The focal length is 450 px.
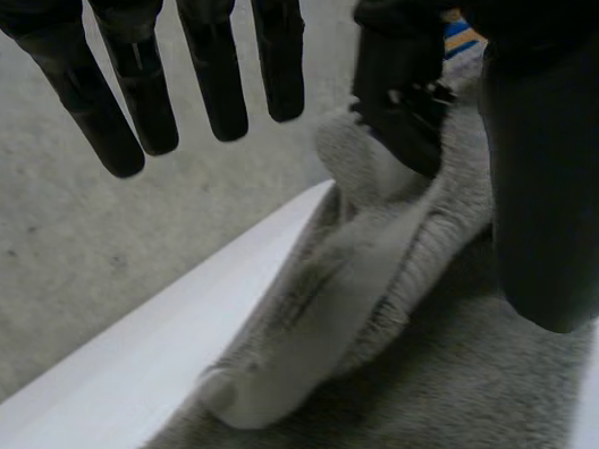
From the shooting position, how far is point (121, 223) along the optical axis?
2.147ft

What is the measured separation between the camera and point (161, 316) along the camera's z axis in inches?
21.08

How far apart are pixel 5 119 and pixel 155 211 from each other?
0.234 metres

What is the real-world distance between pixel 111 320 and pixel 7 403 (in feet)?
0.524

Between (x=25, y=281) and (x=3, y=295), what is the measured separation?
29mm

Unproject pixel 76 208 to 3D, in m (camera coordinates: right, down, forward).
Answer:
(-0.313, -0.023, 0.613)

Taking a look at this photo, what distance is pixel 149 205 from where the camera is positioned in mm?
690

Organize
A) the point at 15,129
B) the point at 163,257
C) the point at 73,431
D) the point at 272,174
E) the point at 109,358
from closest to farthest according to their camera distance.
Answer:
the point at 73,431, the point at 109,358, the point at 15,129, the point at 163,257, the point at 272,174

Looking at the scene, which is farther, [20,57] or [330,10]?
[330,10]

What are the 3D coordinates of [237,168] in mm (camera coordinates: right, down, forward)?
(-114, -103, 822)

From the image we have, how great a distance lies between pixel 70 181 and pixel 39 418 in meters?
0.336

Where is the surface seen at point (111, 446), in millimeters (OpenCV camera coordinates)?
(-124, 147, 282)

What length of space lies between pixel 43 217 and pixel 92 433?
0.369 meters

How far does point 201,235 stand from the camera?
2.447 feet

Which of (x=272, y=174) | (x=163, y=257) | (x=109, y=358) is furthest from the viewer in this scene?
(x=272, y=174)

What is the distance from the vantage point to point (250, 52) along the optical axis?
88.9 cm

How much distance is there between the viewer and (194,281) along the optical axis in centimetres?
63.9

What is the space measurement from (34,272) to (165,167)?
0.255 m

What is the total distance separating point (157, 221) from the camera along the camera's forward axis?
694mm

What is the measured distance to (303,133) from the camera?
0.957 metres

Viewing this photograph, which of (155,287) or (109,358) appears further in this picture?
(155,287)

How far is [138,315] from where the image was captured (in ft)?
1.960

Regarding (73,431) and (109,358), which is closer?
(73,431)
